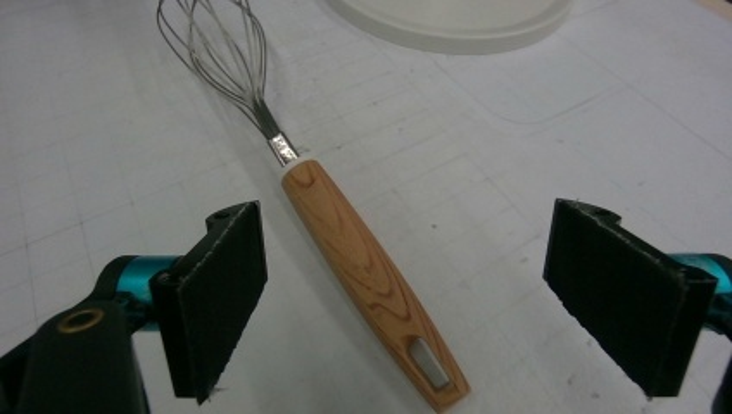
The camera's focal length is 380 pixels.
<question>how much deeper in the frame is the point at (x=283, y=223) than the point at (x=368, y=392)
Use centimeters.</question>
<answer>3.9</answer>
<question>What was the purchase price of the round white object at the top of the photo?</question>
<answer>The price of that object cannot be determined from the photo.</answer>
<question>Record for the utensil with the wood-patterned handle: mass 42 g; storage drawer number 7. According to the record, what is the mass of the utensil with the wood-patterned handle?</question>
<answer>The recorded mass of the utensil is 42 g.</answer>
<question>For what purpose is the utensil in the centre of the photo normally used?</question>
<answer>It is normally used for beating or blending ingredients such as eggs, cream or batter.</answer>
<question>Checking: how far is the point at (x=370, y=302) from my camera right now (centimeters)?</question>
<answer>14.7</answer>
<question>Compute the depth of the point at (x=378, y=190) in camera coordinates. Use centimeters.</question>
<answer>19.5</answer>
<question>Can you tell how far the whisk at (x=346, y=250) is from the camera (centimeters)?</question>
<answer>15.5</answer>
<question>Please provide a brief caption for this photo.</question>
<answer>Whisk lying between two gripper jaws</answer>
